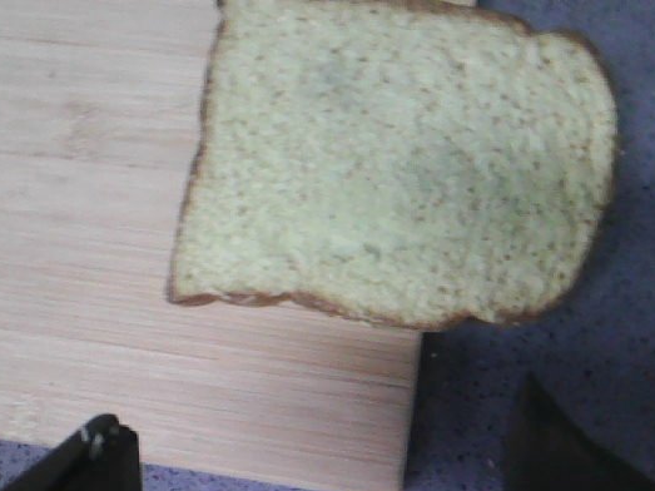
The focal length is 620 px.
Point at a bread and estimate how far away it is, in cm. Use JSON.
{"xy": [402, 168], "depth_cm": 20.9}
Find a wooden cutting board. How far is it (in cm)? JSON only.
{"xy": [54, 109], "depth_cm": 24.5}
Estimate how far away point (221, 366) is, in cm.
23.0
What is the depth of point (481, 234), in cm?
20.4
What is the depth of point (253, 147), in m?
0.22
